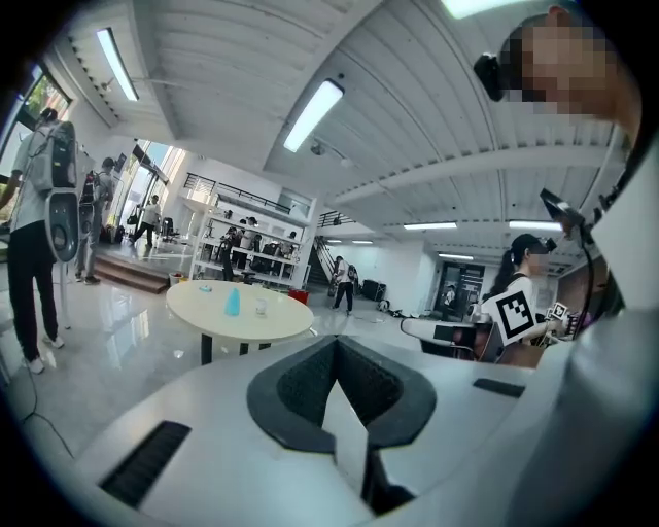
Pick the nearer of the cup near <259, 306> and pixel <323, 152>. The cup near <259, 306>, I think.
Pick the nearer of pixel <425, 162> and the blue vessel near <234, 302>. The blue vessel near <234, 302>, I think.
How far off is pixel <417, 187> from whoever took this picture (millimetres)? Somewhere near 2470 mm.
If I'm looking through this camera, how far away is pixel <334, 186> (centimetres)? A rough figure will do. 334 cm or so.
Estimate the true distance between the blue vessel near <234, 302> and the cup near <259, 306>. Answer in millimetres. My estimate is 147 mm.
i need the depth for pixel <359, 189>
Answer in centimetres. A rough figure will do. 307 cm from the camera.
